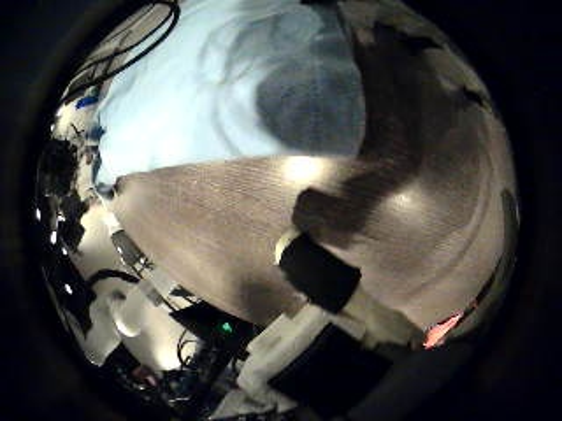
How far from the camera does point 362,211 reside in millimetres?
60

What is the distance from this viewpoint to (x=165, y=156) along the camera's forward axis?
2.80 inches

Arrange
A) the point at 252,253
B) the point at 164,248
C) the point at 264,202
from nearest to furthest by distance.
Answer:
1. the point at 264,202
2. the point at 252,253
3. the point at 164,248

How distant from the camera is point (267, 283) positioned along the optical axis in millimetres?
108

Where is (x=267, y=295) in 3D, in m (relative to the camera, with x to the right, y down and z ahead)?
(-0.008, 0.089, 0.118)

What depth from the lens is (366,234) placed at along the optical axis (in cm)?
6.4

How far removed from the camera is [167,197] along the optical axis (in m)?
0.10

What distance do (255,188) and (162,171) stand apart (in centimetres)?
9.4

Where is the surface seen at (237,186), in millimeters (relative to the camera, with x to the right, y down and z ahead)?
(-22, -12, 76)

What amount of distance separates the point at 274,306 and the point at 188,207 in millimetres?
132

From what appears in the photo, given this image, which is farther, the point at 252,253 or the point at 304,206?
the point at 252,253

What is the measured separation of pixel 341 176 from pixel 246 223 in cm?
6.2

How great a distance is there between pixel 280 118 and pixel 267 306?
6.67 inches

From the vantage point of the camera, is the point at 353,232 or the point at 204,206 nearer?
the point at 353,232

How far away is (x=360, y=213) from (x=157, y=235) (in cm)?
24.2

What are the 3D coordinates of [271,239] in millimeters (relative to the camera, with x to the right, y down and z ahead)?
(-3, 21, 84)

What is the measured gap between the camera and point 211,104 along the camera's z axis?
0.158ft

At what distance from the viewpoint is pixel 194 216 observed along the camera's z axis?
0.10 metres

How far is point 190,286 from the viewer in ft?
0.63

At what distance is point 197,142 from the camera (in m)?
0.06

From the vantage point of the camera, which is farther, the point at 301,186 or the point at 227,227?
the point at 227,227

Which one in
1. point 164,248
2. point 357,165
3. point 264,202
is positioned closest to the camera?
point 357,165

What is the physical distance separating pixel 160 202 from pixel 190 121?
0.338 feet
